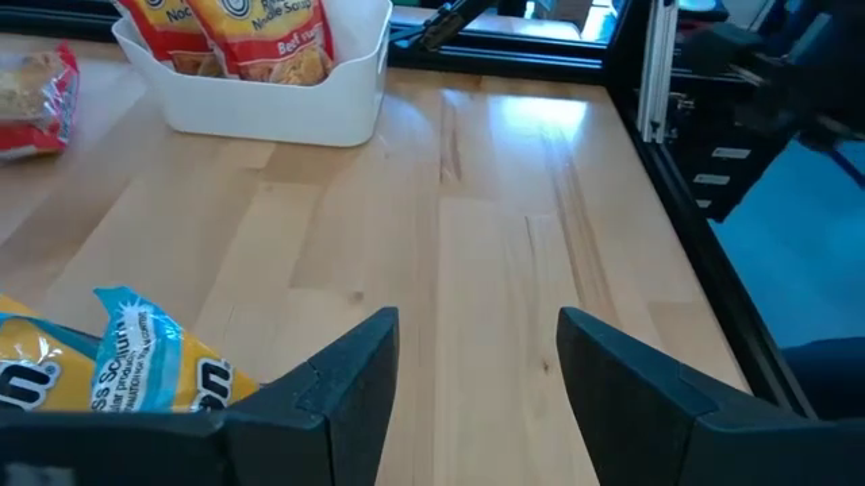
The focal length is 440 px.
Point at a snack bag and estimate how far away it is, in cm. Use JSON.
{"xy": [268, 34], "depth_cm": 32.8}
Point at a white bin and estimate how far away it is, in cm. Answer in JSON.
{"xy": [326, 114], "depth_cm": 34.9}
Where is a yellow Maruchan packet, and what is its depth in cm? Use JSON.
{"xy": [46, 355], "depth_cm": 13.6}
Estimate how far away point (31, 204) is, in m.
0.305
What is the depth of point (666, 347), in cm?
27.3
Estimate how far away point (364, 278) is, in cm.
28.9
